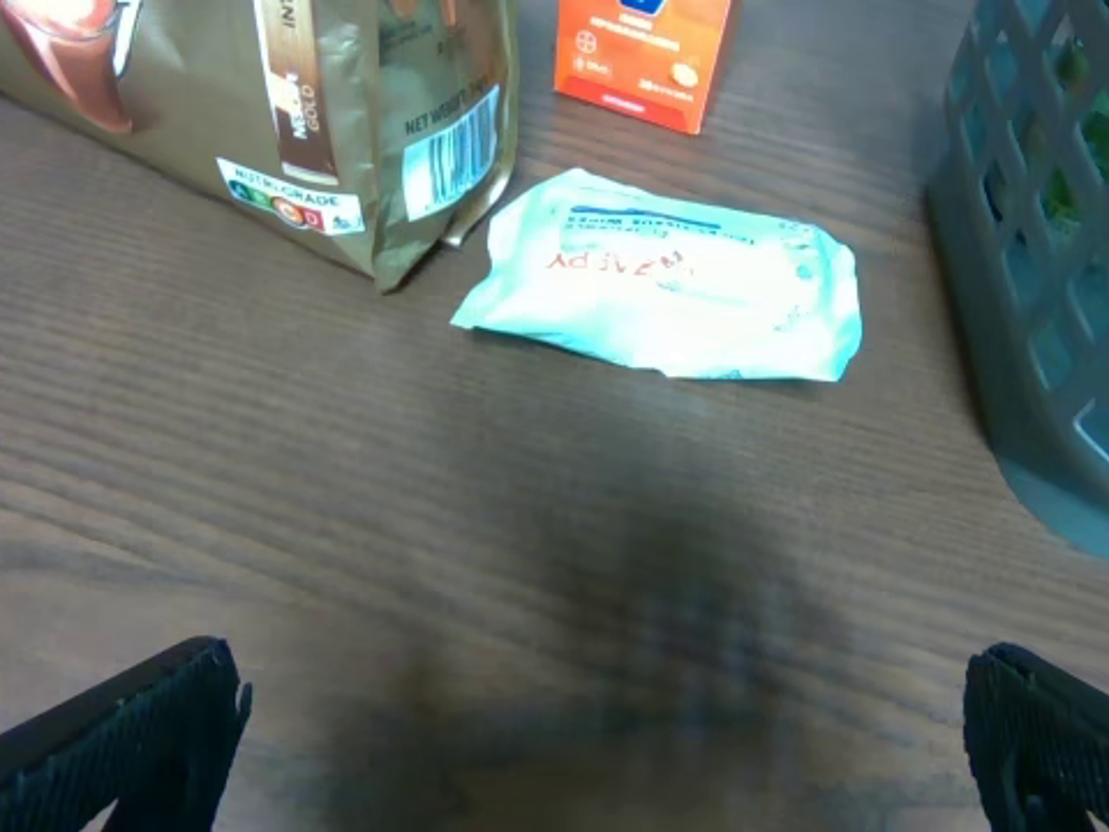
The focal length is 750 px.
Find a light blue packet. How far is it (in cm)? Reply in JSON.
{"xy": [691, 290], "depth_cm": 23.5}
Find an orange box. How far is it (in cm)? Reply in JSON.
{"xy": [634, 45], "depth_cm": 30.2}
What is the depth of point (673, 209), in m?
0.25
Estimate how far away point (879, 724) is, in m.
0.19
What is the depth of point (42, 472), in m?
0.21
